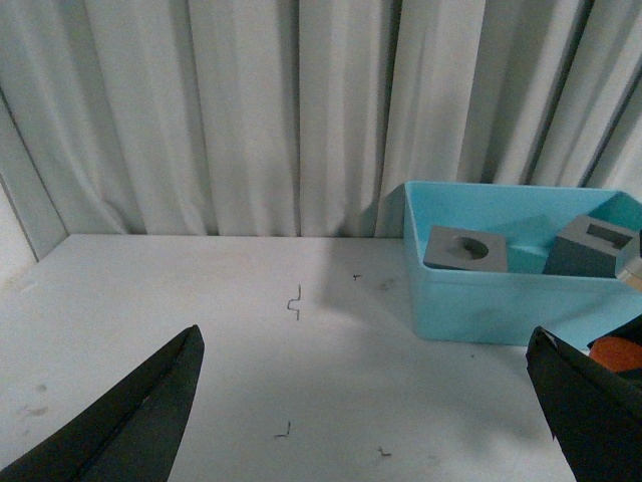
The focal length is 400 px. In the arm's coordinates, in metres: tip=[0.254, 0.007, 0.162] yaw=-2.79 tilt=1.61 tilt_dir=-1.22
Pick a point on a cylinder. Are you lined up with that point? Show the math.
Cylinder: pixel (614, 353)
Spot straight below the gripper: below the picture
Error right in the picture ≈ 0.237 m
Error up in the picture ≈ 0.165 m
Picture right, in the arm's axes = (cos(yaw), sin(yaw)) = (cos(-2.79), sin(-2.79)) = (-0.939, -0.344)
Picture up, in the arm's axes = (-sin(yaw), cos(yaw)) = (0.344, -0.939)
Move = error right × picture right + error up × picture up = 0.237 × (-0.939, -0.344) + 0.165 × (0.344, -0.939) = (-0.166, -0.236) m
Goal = tip + move = (0.254, 0.007) + (-0.166, -0.236) = (0.088, -0.229) m
Distance to move = √((-0.166)² + (-0.236)²) = 0.289 m
Lined up (within 0.02 m)? 0.289 ≥ 0.02, so no
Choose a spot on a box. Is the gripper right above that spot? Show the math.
Box: pixel (502, 295)
Spot straight below the gripper: below the picture
Error right in the picture ≈ 0.184 m
Error up in the picture ≈ 0.257 m
Picture right, in the arm's axes = (cos(yaw), sin(yaw)) = (cos(-2.79), sin(-2.79)) = (-0.939, -0.344)
Picture up, in the arm's axes = (-sin(yaw), cos(yaw)) = (0.344, -0.939)
Move = error right × picture right + error up × picture up = 0.184 × (-0.939, -0.344) + 0.257 × (0.344, -0.939) = (-0.084, -0.305) m
Goal = tip + move = (0.254, 0.007) + (-0.084, -0.305) = (0.170, -0.298) m
Distance to move = √((-0.084)² + (-0.305)²) = 0.316 m
Lined up (within 0.02 m)? 0.316 ≥ 0.02, so no
